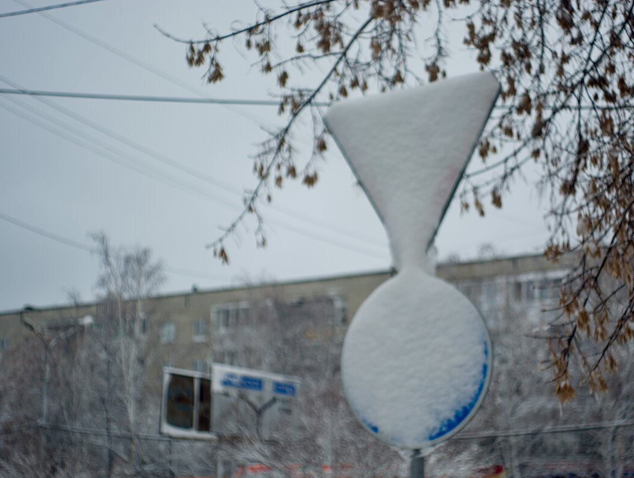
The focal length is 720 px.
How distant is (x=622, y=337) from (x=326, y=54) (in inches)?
131

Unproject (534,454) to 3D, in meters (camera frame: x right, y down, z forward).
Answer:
(6.29, 6.20, 20.67)

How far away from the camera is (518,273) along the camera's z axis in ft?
114

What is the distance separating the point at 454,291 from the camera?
1.84 metres

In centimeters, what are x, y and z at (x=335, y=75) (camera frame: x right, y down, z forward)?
(17, -150, 657)

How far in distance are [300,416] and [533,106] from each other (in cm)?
655

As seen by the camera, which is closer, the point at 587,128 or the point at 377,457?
the point at 587,128

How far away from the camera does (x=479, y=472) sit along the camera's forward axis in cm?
987

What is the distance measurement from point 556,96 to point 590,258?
157cm

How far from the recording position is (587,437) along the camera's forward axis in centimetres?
1987

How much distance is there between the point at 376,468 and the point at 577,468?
10397 mm

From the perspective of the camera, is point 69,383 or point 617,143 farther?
point 69,383

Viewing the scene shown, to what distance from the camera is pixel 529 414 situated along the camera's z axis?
22341 mm

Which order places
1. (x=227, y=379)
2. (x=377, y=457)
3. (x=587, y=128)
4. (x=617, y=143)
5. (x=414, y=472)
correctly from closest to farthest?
(x=414, y=472)
(x=617, y=143)
(x=587, y=128)
(x=377, y=457)
(x=227, y=379)

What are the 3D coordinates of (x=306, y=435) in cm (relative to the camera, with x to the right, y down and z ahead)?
(-15, 282, 1030)

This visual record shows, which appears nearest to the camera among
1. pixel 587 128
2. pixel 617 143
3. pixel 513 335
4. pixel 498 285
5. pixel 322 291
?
pixel 617 143

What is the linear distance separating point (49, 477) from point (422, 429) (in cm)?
1336

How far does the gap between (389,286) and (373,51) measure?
5.12 meters

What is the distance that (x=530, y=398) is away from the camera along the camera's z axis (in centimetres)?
2283

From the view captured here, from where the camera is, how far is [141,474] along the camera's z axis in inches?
760

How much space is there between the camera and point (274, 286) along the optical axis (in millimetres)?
42179

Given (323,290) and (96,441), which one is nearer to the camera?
(96,441)

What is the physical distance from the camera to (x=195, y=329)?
50.5 meters
